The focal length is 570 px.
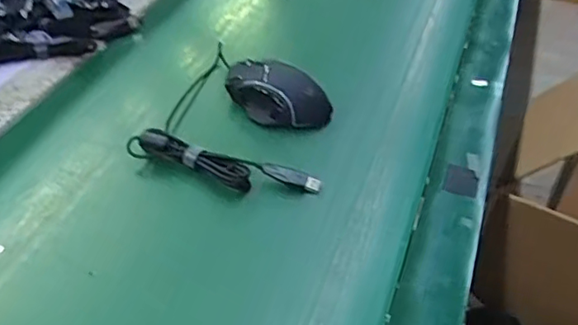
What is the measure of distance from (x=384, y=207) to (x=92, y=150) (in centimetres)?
27.5

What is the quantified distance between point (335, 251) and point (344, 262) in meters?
0.01

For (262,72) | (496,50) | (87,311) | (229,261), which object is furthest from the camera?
(496,50)

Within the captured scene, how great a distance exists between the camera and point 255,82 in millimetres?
550

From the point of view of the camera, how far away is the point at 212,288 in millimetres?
445

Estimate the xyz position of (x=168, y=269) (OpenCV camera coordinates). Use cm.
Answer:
(-9.5, 8.4, 44.9)

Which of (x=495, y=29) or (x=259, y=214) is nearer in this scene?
(x=259, y=214)

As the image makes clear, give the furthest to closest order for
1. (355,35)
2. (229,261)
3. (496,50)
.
1. (355,35)
2. (496,50)
3. (229,261)

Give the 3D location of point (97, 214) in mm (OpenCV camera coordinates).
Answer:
(-161, 44, 477)

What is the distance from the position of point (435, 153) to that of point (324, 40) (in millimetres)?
743

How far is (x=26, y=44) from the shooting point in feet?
2.03

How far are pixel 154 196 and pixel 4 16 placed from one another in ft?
1.05

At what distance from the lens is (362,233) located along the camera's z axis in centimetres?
45.7

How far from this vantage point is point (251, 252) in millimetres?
460

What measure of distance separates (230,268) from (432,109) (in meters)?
1.00

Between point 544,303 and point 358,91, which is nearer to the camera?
point 544,303

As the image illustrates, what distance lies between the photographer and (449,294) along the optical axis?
1.365ft

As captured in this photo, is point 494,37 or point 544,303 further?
point 544,303

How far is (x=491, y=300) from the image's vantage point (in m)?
1.08

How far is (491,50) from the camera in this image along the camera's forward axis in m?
0.67

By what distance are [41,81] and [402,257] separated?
1.385 ft

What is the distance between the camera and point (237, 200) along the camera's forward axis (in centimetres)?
48.9

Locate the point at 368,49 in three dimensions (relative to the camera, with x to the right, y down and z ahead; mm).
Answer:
(170, -242, 1213)
